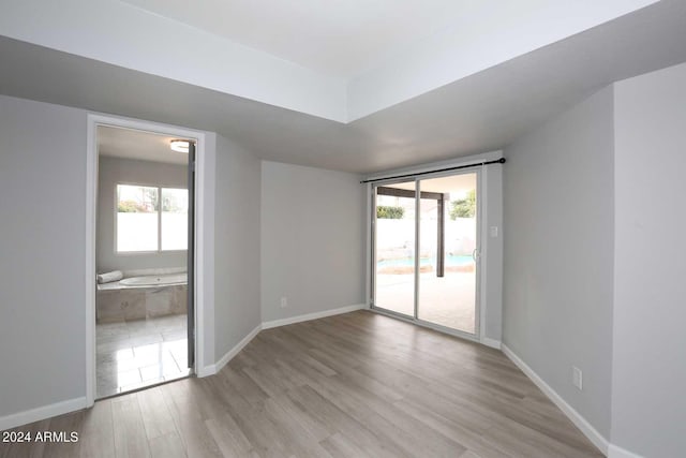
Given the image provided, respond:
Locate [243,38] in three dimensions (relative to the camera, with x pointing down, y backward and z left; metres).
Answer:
(-1.25, -2.01, 0.65)

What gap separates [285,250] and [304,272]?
1.60 feet

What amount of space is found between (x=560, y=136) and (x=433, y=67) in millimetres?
1324

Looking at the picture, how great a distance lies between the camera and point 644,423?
5.87ft

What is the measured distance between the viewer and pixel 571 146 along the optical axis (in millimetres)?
2338

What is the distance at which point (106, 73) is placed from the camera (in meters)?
1.81

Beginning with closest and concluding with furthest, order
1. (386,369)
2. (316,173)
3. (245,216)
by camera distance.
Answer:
(386,369)
(245,216)
(316,173)

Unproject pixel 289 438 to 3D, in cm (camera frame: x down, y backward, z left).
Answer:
(141, -207, 36)

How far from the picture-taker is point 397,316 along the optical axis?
4.87 meters

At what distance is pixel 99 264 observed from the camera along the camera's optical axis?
5.11 m

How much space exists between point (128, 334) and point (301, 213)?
2.79 metres

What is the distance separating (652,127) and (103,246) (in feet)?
22.4

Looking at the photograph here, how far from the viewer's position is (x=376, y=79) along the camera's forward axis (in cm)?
235

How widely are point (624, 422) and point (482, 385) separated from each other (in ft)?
3.44

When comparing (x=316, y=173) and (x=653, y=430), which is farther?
(x=316, y=173)

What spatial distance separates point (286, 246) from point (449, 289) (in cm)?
248

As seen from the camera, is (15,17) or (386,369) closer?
(15,17)

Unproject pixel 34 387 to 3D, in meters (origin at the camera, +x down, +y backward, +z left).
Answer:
(1.16, -2.24, 2.25)

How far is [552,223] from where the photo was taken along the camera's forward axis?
262cm

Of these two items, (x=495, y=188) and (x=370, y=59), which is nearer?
(x=370, y=59)

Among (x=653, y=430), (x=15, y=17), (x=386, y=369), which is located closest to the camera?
(x=15, y=17)

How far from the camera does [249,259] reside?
12.5ft

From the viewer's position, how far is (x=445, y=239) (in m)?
4.39
